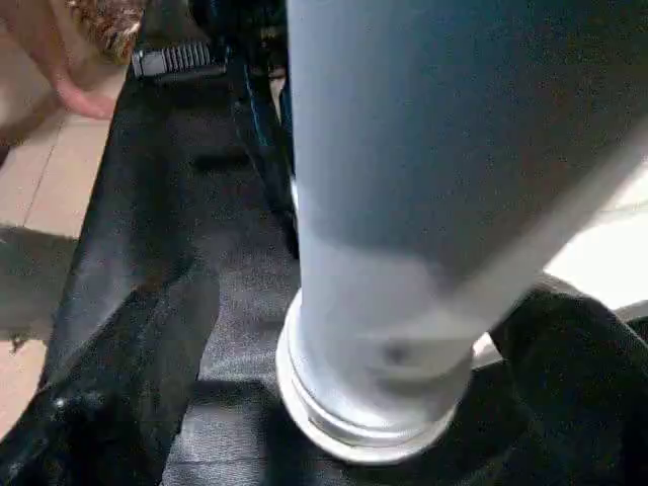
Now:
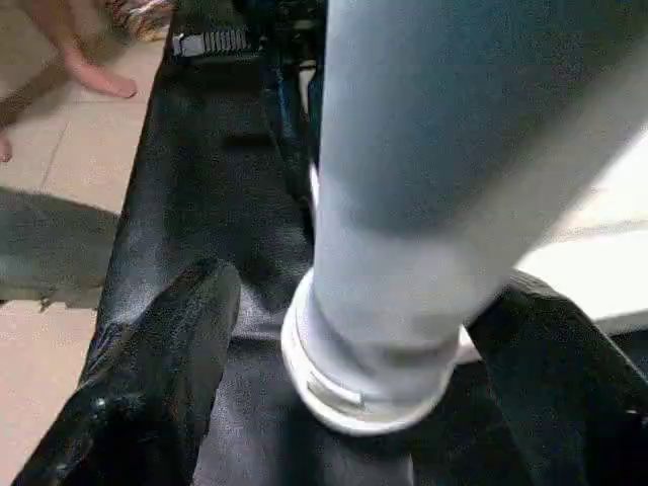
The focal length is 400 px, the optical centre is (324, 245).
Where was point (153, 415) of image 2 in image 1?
on the gripper
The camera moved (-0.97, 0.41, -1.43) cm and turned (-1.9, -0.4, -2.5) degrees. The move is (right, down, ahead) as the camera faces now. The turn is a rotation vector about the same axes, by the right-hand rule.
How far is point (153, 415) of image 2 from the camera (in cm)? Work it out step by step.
Same point in image 1: it moves with the camera, so can't triangulate
Depth ≈ 6.2 cm
